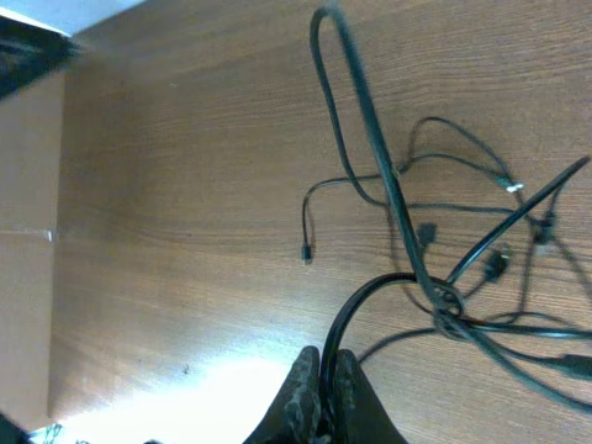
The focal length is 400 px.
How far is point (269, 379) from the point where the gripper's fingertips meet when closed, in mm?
452

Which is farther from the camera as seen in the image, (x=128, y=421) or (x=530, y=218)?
(x=128, y=421)

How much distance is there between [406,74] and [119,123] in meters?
0.559

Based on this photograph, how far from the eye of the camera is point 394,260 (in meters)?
0.415

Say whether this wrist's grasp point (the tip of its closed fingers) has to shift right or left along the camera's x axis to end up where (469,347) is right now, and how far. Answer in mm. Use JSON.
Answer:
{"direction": "right", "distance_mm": 156}

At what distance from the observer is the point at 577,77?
318mm

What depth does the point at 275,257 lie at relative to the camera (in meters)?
0.516

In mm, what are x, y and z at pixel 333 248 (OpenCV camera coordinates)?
(45, 31, 462)

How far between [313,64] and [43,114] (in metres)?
0.662

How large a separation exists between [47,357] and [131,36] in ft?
2.204

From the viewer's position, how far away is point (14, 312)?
835 mm

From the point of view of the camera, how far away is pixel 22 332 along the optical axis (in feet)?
2.777

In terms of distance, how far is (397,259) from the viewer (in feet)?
1.356

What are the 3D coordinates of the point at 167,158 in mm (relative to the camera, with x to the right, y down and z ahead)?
(-206, -103, 666)

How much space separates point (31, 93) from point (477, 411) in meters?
0.965

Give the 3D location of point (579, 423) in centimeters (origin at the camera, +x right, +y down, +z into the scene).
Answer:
(23.3, 16.7, 30.8)

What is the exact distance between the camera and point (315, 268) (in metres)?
0.477

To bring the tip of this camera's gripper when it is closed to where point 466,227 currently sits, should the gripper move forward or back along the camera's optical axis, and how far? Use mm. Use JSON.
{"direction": "forward", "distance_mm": 275}

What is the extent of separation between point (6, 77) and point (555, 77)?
406 millimetres

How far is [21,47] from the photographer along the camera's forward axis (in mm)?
260

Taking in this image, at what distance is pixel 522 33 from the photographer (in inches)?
13.62

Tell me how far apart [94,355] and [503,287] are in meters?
0.731

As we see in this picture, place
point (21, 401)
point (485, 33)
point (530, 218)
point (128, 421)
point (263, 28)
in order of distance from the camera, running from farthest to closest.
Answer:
point (21, 401) → point (128, 421) → point (263, 28) → point (485, 33) → point (530, 218)

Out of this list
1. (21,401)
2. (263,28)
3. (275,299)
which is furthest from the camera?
(21,401)

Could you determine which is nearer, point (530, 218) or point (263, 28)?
point (530, 218)

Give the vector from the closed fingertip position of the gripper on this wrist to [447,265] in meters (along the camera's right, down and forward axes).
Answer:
(0.140, 0.008, 0.285)
